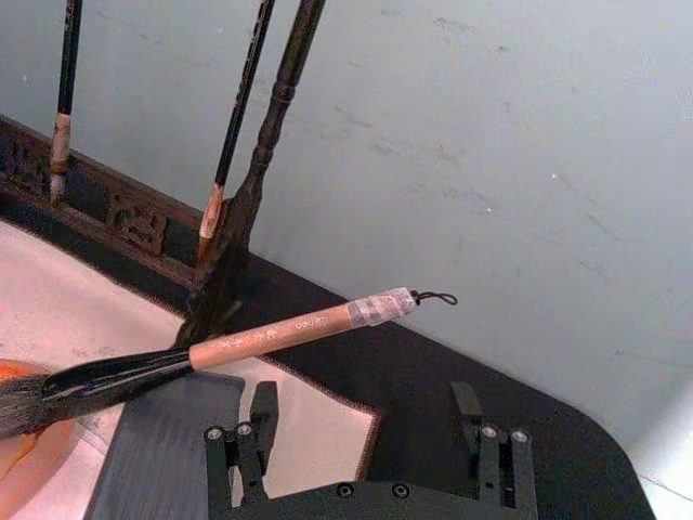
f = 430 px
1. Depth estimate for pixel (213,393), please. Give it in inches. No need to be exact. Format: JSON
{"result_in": 9}
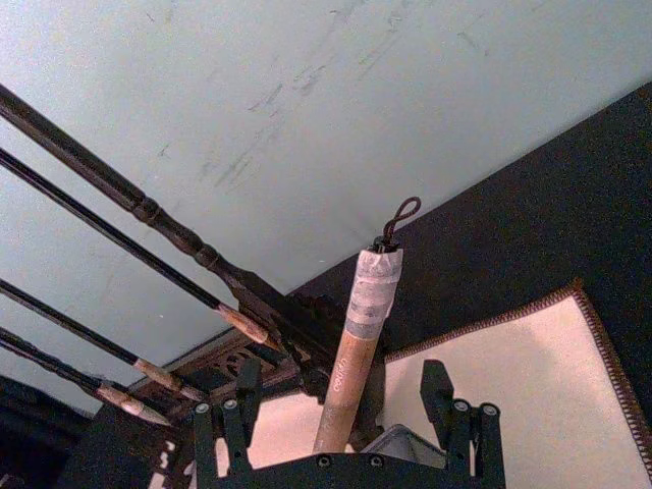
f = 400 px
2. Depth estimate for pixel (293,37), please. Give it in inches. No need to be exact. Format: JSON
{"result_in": 12}
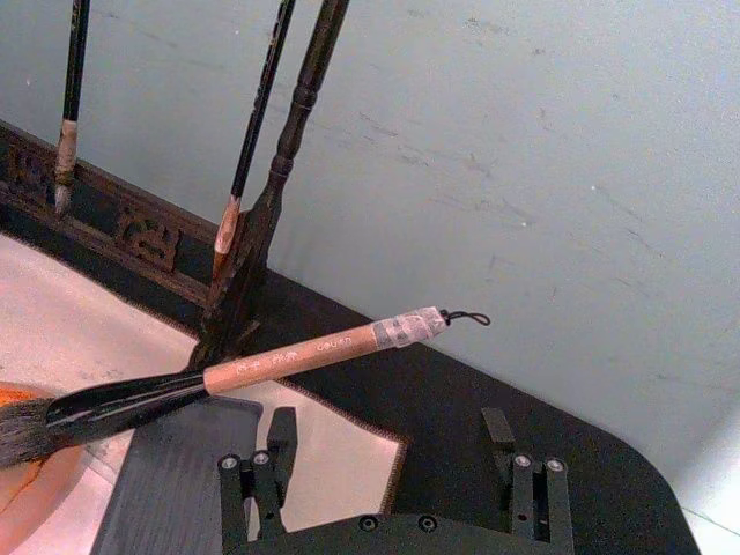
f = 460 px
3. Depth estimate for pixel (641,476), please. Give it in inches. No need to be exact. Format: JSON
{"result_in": 16}
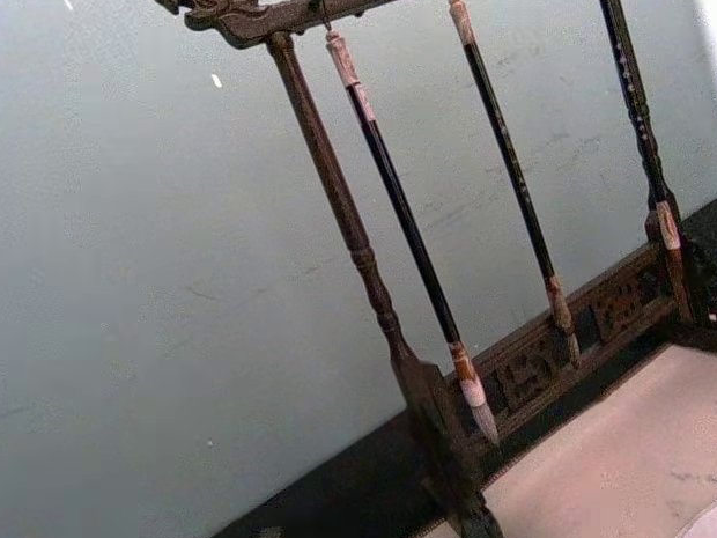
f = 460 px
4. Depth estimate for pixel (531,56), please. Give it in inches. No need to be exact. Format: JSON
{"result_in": 18}
